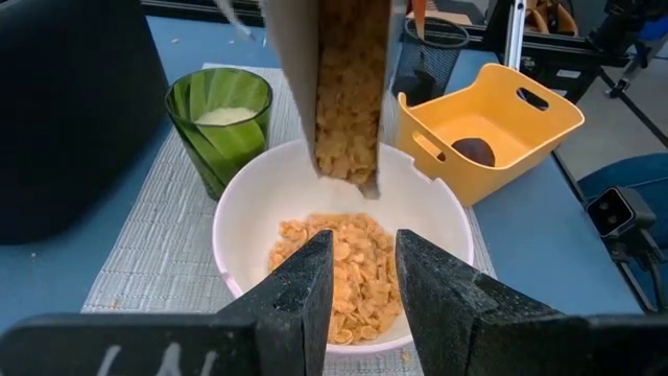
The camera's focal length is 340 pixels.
- Which way should the gripper move sideways to get away from the small green cup, left or right?
A. right
B. left
- A
- In camera terms, the target is the bowl at (277, 191): what left/right, up/down and forward/back move should the small green cup at (223, 146) make to get there?
A. left by 4.1 cm, down by 3.7 cm, forward by 1.8 cm
B. left by 4.1 cm, up by 3.7 cm, forward by 1.8 cm
C. right by 4.1 cm, down by 3.7 cm, forward by 1.8 cm
D. right by 4.1 cm, up by 3.7 cm, forward by 1.8 cm
- C
